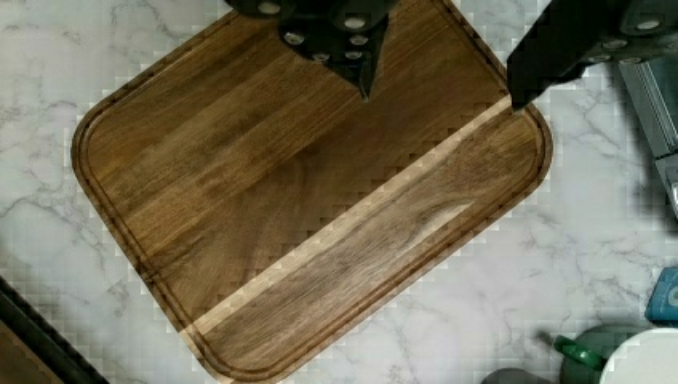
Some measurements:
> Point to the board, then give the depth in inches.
<304, 208>, 18 inches
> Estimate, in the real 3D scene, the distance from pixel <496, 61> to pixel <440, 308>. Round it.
Around 10 inches
